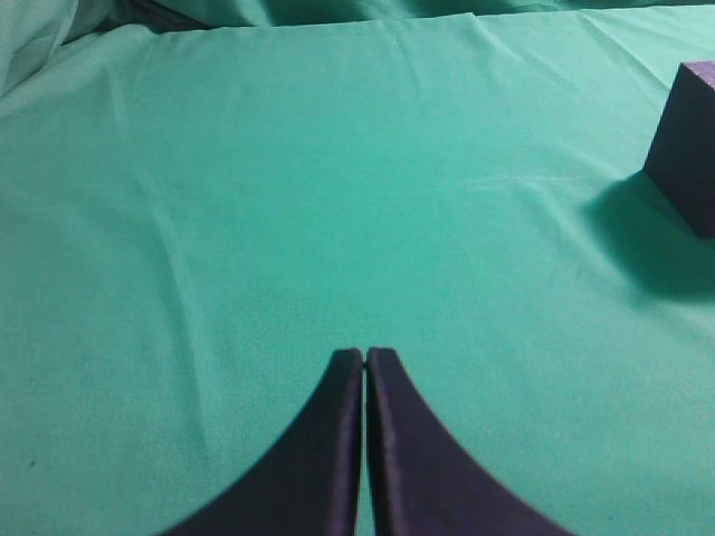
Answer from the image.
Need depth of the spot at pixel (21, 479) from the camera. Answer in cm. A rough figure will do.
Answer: approx. 25 cm
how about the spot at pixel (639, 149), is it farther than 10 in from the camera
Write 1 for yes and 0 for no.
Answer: 1
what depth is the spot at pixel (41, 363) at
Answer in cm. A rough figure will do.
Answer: approx. 29 cm
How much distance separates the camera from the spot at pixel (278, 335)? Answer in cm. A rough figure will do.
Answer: approx. 30 cm
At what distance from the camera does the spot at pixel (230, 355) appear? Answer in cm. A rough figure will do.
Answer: approx. 29 cm
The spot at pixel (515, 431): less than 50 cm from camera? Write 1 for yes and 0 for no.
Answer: 1
